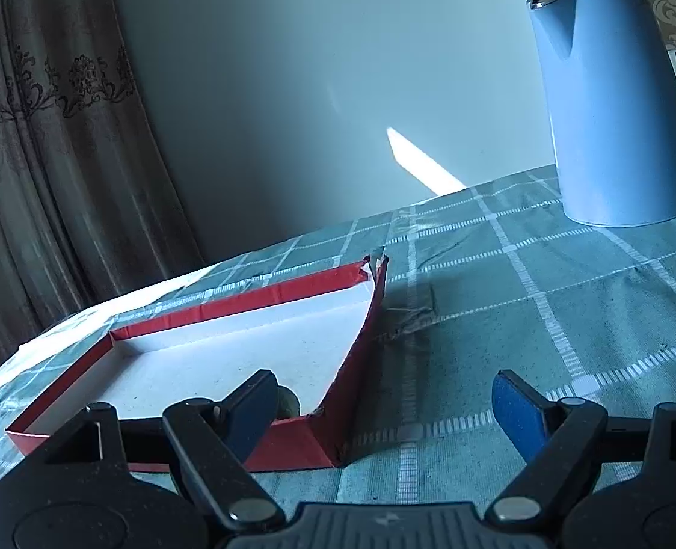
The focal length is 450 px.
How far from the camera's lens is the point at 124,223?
128.6 cm

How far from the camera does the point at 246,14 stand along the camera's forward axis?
1.091 meters

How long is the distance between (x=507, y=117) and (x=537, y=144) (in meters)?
0.091

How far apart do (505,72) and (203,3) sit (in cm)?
89.0

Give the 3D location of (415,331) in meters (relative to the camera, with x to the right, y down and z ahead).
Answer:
(0.052, 0.039, 0.300)

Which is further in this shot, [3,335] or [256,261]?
[3,335]

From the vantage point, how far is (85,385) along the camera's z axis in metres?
0.400

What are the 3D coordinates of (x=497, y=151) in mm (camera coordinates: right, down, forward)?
(367, -288, 978)

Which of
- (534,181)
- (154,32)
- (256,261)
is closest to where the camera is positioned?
(534,181)

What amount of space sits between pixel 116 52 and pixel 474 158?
1212mm

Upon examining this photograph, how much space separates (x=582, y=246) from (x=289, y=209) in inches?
40.30

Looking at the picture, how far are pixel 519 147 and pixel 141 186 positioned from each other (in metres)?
1.124

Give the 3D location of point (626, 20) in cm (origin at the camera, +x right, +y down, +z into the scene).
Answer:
(23.2, -21.2, 27.1)

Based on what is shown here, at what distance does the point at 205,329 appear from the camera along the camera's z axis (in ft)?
1.377

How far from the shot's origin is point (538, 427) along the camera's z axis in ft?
0.303

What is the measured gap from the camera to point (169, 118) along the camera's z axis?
132.4cm

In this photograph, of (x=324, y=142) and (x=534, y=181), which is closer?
(x=534, y=181)

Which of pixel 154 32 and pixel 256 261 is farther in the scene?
pixel 154 32

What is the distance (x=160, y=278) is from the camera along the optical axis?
1.355 metres

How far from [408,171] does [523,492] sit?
108.6 cm

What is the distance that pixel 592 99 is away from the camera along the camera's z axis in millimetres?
315

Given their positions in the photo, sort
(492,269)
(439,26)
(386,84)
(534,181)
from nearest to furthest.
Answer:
1. (492,269)
2. (534,181)
3. (439,26)
4. (386,84)

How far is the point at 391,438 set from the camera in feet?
0.700
